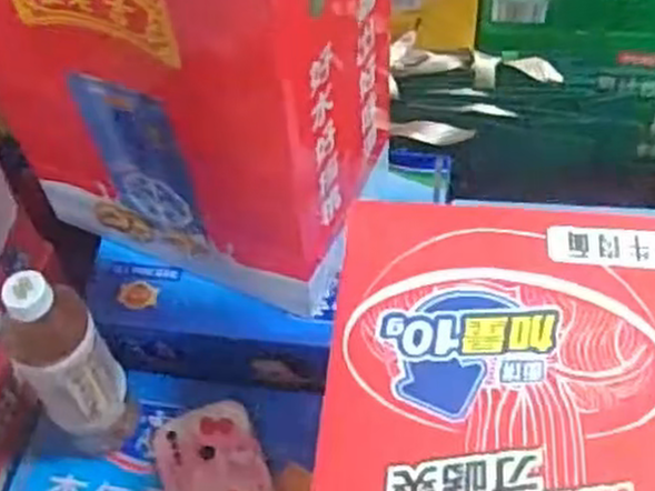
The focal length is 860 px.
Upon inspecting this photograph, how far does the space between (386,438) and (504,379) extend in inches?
3.00

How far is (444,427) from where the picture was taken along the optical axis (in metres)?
0.488

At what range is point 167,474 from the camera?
708mm

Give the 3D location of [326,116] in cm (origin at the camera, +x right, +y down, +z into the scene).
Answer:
(-0.1, -8.9, 58.1)

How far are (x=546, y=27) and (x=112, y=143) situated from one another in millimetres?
436

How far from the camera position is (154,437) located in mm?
729

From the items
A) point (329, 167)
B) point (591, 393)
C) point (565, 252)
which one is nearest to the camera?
point (591, 393)

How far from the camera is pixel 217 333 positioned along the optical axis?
75.6 centimetres

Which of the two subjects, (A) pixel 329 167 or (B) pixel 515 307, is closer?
(B) pixel 515 307

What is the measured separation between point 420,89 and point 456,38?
0.062 m

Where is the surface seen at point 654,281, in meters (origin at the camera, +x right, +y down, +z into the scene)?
(0.197, 0.021, 0.528)

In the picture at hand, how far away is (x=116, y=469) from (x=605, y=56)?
594 millimetres

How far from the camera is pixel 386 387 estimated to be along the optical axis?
1.652 ft

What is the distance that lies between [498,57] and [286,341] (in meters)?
0.346

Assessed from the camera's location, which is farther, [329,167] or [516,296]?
[329,167]

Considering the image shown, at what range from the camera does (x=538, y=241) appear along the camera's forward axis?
1.799 ft

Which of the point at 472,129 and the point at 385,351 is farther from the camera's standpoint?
the point at 472,129

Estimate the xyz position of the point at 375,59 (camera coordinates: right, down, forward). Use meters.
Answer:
(0.035, -0.139, 0.629)

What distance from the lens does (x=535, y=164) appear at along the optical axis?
83.6 cm

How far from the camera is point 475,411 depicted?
0.491m

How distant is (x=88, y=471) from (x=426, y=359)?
1.155ft

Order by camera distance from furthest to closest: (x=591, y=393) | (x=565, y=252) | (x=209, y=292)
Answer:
(x=209, y=292)
(x=565, y=252)
(x=591, y=393)

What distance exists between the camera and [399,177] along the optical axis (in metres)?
0.795
